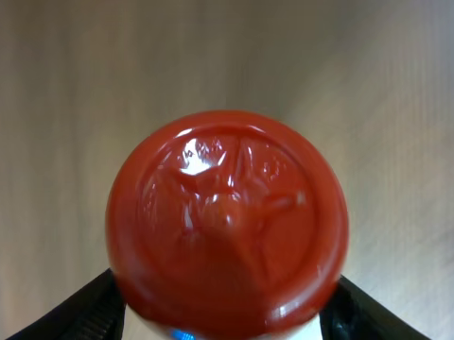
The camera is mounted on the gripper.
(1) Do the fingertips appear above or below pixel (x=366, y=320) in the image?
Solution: In the image, the fingertips are above pixel (x=366, y=320).
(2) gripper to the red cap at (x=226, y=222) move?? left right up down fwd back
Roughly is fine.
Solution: 0 cm to the right, 3 cm up and 1 cm back to get there.
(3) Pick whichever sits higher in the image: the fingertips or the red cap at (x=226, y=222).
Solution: In the image, the red cap at (x=226, y=222) appears higher than the fingertips.
